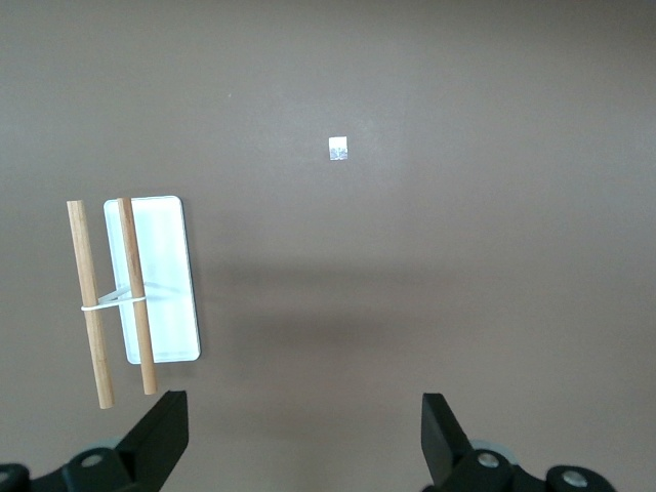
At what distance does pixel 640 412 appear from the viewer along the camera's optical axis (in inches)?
24.11

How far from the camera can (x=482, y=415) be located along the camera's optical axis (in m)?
0.610

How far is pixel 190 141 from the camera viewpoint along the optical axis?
54.5cm

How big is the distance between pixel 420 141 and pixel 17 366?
26.67 inches

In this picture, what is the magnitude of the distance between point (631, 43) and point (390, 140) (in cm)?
34.7

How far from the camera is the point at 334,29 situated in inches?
20.63

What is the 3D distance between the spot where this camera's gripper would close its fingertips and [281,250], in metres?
0.414

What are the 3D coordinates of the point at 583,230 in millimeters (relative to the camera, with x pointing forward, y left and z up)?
(568, -364, 29)

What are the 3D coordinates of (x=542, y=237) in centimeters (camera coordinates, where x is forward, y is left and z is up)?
(56.9, -30.5, 1.9)

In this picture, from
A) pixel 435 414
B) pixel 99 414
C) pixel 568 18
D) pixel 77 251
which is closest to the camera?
pixel 435 414

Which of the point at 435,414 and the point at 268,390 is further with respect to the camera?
the point at 268,390

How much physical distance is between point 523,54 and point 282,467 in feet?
2.292

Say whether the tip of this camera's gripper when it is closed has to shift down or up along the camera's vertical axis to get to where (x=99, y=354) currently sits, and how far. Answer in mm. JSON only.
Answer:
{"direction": "down", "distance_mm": 56}

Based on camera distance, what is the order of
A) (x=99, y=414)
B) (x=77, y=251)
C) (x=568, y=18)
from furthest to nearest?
(x=99, y=414), (x=568, y=18), (x=77, y=251)

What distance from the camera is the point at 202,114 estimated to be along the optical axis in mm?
539

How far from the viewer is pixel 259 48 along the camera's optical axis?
1.729 feet

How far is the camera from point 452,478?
0.319 feet

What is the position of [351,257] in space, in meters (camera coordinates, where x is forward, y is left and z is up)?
(0.571, -0.028, -0.011)

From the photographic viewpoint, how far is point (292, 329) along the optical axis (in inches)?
23.10

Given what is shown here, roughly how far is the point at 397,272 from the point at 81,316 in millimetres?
468

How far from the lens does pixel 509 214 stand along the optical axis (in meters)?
0.564

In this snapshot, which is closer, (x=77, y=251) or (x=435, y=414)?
(x=435, y=414)

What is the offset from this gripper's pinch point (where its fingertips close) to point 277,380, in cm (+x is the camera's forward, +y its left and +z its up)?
(43.5, 7.1, -13.5)

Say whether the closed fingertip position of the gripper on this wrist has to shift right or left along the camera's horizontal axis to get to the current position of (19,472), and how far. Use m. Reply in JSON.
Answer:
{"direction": "left", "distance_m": 0.067}

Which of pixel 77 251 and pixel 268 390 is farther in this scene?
pixel 268 390

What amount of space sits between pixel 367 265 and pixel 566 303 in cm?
30.2

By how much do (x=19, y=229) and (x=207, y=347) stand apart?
1.030 feet
